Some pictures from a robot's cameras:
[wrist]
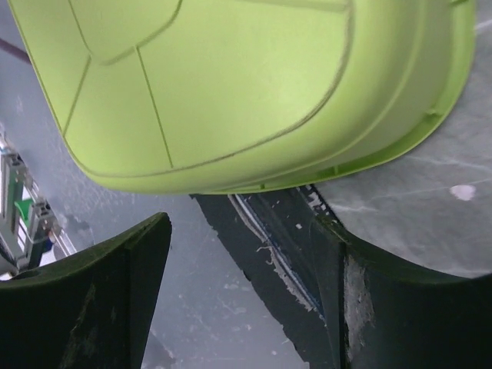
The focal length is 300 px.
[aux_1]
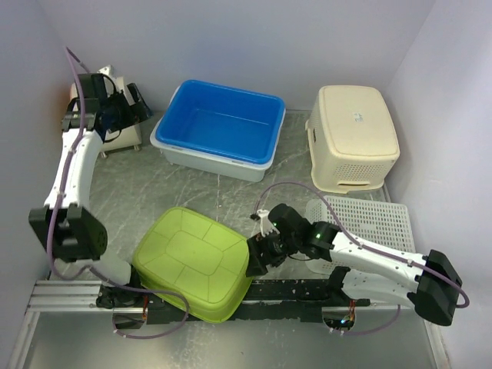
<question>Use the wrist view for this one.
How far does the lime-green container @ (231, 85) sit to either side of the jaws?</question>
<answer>Left 0.5 cm.</answer>
